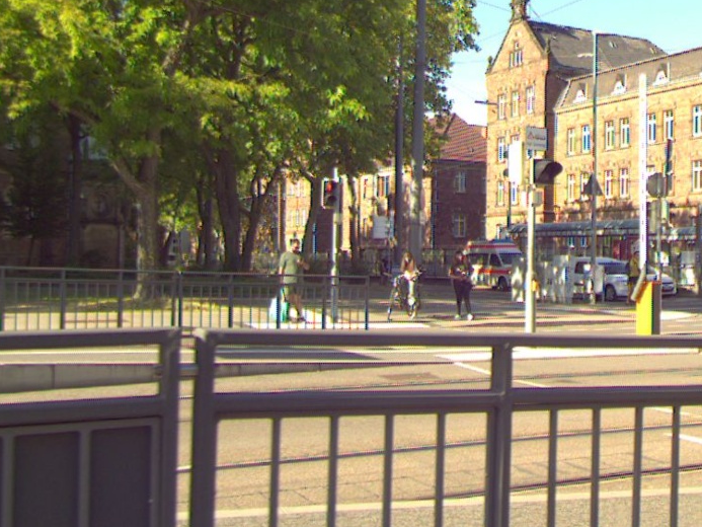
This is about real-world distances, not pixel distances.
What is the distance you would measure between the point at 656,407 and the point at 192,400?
4312 mm

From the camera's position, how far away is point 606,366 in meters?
12.1

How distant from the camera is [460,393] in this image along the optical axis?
389 inches

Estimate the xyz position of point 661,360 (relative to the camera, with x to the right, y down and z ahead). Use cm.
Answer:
(414, 125, 1286)

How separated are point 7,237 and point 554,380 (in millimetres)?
54561

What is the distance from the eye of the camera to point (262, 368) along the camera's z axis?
11.8 metres

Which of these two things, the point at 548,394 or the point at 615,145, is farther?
the point at 615,145

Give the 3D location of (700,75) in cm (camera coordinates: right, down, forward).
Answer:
(2457, -1265, 6714)

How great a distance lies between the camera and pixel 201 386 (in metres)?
10.6

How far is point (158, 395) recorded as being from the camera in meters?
10.2

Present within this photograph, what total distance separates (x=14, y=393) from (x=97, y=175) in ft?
194

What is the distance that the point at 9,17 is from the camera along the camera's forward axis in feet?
73.7

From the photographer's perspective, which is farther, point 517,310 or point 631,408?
point 517,310

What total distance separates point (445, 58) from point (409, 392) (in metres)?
36.8

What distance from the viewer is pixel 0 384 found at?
34.9 feet

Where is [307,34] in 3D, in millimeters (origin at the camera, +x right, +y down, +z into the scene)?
(-980, -5248, 24034)

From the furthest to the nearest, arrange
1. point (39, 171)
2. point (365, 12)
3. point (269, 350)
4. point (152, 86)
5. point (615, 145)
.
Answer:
1. point (615, 145)
2. point (39, 171)
3. point (365, 12)
4. point (152, 86)
5. point (269, 350)

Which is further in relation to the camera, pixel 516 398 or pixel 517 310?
pixel 517 310

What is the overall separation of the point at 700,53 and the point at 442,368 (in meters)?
62.2

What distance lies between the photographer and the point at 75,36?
20589mm

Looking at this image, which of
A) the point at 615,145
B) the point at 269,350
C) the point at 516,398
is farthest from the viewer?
the point at 615,145

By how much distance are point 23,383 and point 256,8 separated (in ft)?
50.9

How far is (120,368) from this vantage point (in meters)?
11.2
